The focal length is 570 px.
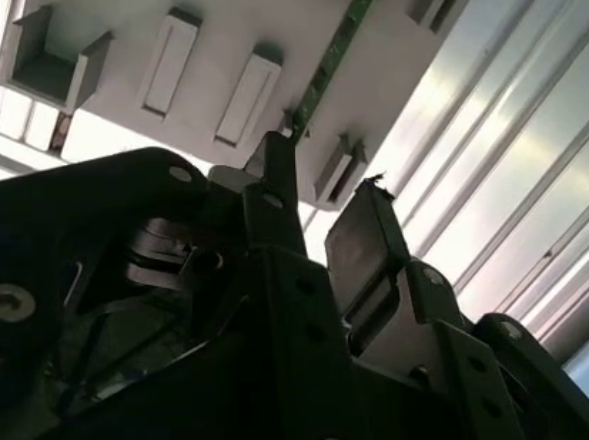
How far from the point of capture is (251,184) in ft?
0.396

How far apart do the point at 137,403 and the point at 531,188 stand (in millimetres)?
335

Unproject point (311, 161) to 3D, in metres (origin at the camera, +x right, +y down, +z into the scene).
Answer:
(0.010, -0.035, 0.335)

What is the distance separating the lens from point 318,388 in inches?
2.83

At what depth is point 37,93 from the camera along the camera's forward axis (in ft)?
0.902

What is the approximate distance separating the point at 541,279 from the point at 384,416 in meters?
0.346

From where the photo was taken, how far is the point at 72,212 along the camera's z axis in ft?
0.279

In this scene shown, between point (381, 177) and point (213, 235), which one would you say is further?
point (381, 177)

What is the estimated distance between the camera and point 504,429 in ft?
0.267

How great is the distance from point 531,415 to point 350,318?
0.139ft

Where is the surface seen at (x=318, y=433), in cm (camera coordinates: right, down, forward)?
(0.3, 2.5, 6.5)

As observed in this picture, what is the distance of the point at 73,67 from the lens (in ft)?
0.996

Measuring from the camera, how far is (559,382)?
0.109 metres

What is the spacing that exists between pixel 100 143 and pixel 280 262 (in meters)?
0.277

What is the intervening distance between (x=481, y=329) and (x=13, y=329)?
0.300ft

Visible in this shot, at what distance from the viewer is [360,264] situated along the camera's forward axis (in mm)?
139

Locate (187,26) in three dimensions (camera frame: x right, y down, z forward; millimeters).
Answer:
(-54, -98, 284)

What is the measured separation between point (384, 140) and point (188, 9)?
0.133m

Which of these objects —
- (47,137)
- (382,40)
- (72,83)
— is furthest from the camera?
(47,137)

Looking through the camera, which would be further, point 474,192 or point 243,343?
point 474,192

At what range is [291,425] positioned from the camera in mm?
64

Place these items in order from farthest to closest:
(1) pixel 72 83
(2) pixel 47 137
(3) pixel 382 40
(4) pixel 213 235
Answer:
(2) pixel 47 137 > (3) pixel 382 40 > (1) pixel 72 83 > (4) pixel 213 235

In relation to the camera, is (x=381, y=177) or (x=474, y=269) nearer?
(x=381, y=177)
